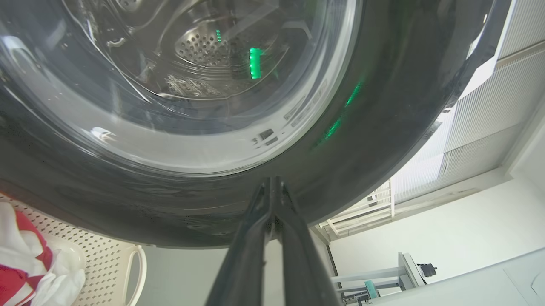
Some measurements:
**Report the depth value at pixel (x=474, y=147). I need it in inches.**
77.3 in

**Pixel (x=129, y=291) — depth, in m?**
0.366 m

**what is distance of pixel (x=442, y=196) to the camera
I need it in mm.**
2413 mm

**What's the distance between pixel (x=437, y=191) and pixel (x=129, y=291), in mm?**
3076 mm

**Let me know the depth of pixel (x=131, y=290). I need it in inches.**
14.4 in

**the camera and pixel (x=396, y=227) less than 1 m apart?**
No

